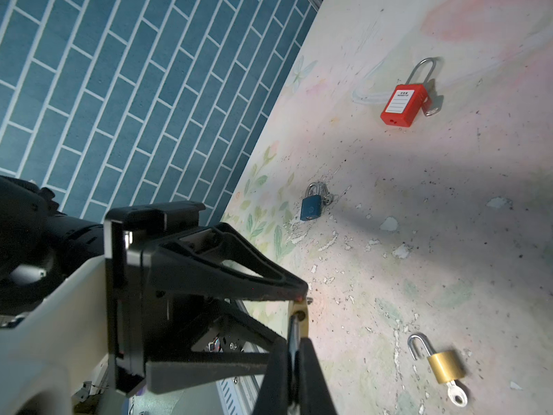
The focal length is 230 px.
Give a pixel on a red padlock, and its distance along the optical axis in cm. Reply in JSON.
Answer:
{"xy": [401, 105], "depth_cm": 29.8}

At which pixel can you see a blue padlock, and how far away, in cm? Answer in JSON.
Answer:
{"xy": [311, 208], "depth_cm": 37.9}

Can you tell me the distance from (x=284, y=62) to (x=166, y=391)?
78.0 centimetres

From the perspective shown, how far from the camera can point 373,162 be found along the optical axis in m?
0.328

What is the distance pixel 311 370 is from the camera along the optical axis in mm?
73

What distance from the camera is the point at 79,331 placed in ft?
0.347

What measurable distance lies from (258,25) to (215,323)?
732 millimetres

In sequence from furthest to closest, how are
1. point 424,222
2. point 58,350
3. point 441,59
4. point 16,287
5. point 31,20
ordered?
point 31,20 → point 441,59 → point 424,222 → point 16,287 → point 58,350

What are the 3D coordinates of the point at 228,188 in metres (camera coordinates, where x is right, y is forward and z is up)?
(-0.147, 0.750, 0.052)

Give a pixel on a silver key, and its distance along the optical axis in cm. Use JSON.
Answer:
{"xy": [458, 397], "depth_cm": 17.7}

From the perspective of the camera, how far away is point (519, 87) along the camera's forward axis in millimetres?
220

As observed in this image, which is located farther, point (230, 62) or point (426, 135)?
point (230, 62)

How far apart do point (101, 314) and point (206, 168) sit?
0.608 metres

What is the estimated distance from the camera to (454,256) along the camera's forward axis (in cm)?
21.3

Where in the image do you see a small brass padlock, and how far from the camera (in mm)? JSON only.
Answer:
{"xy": [443, 367], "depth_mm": 184}

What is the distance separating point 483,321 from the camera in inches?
7.13

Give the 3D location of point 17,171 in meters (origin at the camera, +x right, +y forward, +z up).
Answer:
(-0.542, 0.528, 0.069)

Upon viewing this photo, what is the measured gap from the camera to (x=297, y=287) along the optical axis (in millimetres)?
123

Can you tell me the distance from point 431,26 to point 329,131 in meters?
0.195

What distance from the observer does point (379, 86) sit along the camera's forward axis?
37.0 cm

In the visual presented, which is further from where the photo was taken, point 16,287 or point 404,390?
point 404,390
